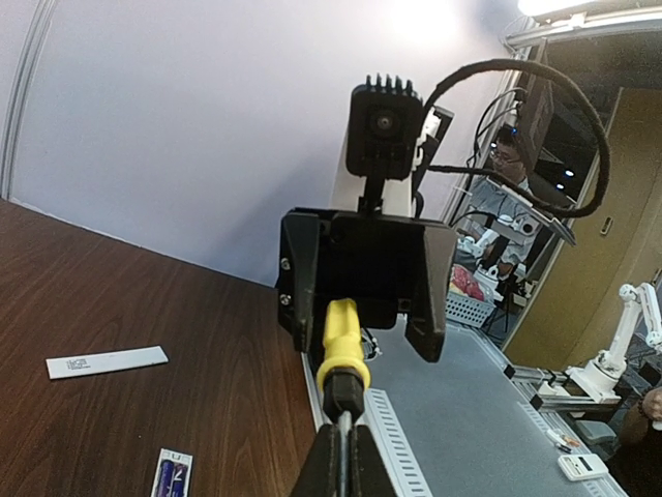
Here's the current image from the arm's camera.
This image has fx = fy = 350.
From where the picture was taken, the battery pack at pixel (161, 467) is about 23.6 centimeters away.
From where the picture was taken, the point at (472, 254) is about 128.0 centimeters away.
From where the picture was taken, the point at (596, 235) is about 226.2 centimeters away.
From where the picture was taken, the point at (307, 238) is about 17.1 centimeters away.
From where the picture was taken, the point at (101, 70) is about 52.6 centimeters away.
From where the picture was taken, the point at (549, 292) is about 262.4 centimeters away.
